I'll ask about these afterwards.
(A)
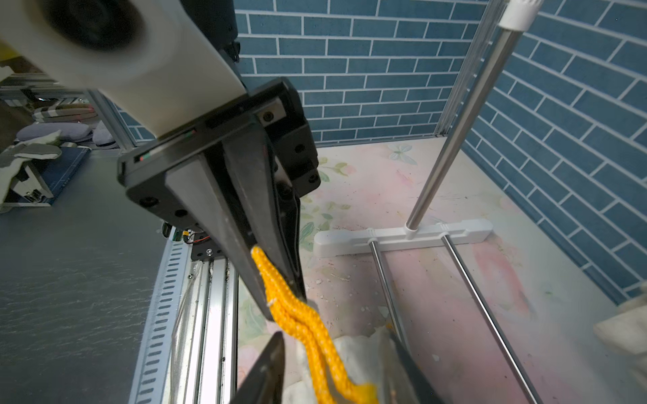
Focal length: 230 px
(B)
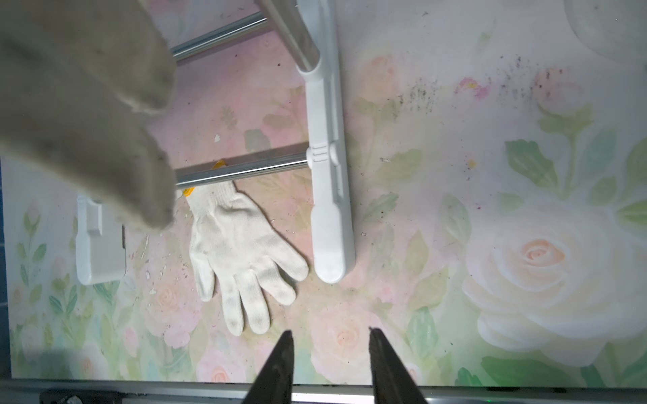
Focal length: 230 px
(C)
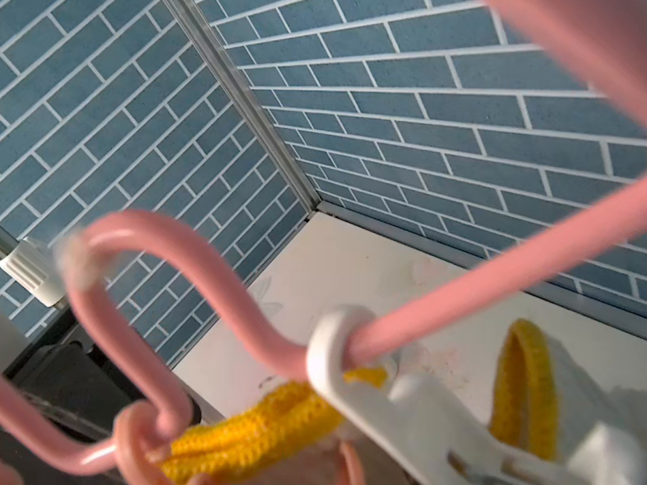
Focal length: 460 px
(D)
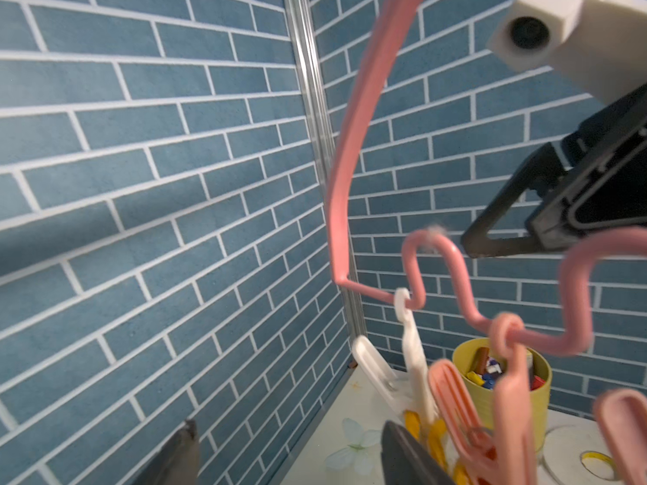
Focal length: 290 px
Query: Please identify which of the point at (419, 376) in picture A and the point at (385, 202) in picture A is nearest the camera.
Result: the point at (419, 376) in picture A
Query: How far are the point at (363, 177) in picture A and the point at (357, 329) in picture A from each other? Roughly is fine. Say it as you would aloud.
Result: thirty-seven centimetres
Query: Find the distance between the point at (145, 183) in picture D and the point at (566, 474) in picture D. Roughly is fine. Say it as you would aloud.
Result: sixty-seven centimetres
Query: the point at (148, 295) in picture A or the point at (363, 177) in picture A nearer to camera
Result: the point at (148, 295) in picture A
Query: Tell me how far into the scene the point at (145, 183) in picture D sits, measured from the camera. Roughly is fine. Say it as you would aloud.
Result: thirty-three centimetres
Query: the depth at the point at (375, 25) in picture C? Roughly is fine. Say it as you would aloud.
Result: forty-eight centimetres
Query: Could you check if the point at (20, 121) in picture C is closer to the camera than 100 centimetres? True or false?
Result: true
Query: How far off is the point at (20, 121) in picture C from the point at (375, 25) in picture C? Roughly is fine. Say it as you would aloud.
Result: fifty-five centimetres
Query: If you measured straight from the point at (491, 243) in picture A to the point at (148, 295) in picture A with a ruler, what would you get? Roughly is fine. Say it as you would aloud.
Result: seventy centimetres
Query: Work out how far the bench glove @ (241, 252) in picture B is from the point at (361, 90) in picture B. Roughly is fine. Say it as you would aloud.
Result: twenty-three centimetres
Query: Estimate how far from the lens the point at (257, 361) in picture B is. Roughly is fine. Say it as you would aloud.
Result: twenty-eight centimetres
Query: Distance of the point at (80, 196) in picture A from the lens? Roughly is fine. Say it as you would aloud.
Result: fifty-two centimetres
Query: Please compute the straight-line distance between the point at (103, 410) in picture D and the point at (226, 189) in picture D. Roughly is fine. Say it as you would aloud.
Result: thirty centimetres
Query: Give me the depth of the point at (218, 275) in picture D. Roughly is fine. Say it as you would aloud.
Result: forty-two centimetres
